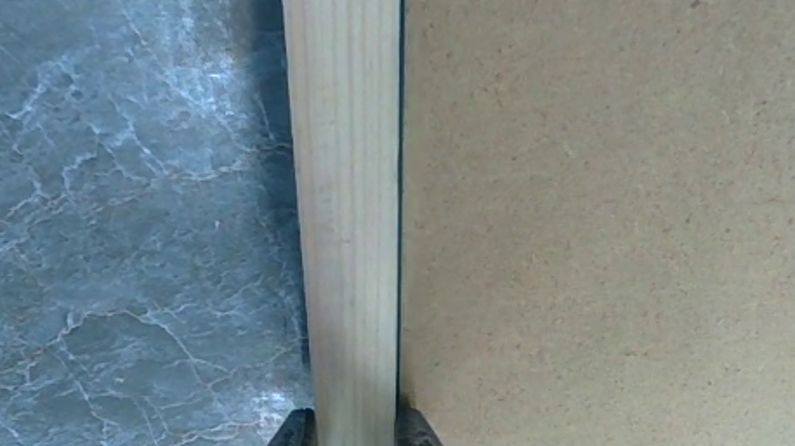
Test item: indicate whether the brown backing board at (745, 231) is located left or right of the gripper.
Right, judging by the image.
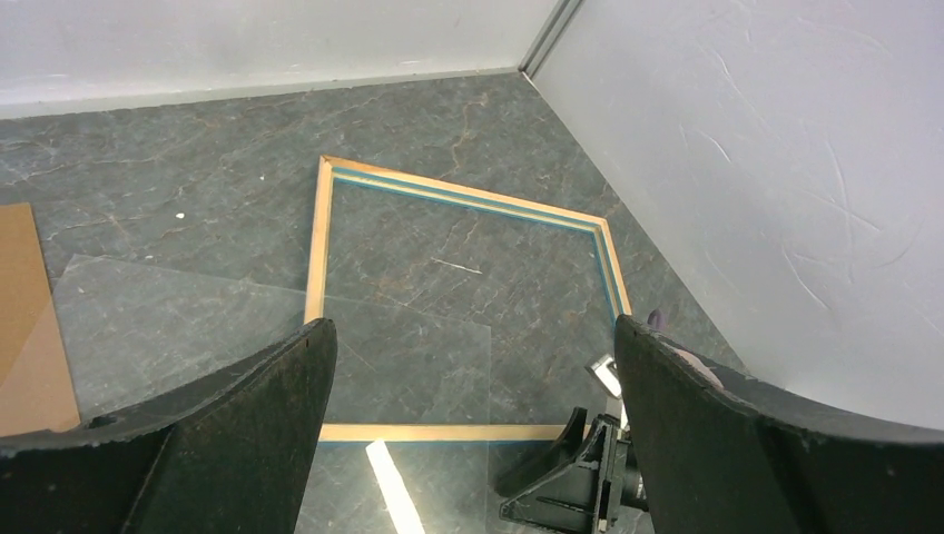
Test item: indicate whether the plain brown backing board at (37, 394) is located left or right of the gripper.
Left, judging by the image.
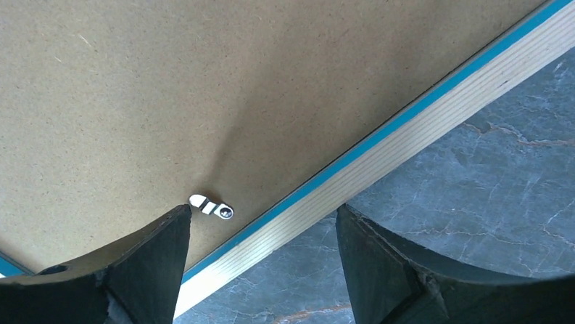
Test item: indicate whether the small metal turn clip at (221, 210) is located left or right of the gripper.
Left, judging by the image.
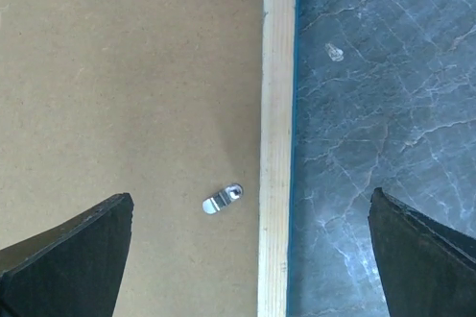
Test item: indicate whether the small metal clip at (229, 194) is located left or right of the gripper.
Left, judging by the image.
